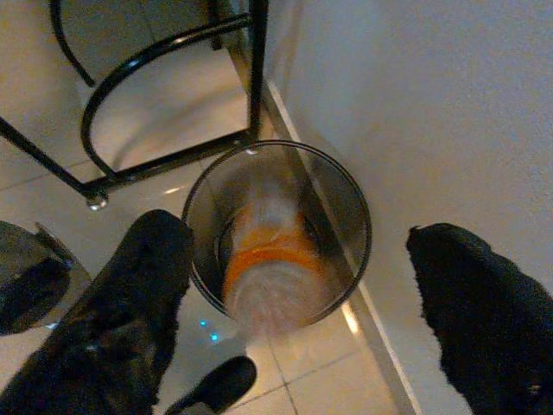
the spot at <100, 185> depth value - 696 millimeters
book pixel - not in frame
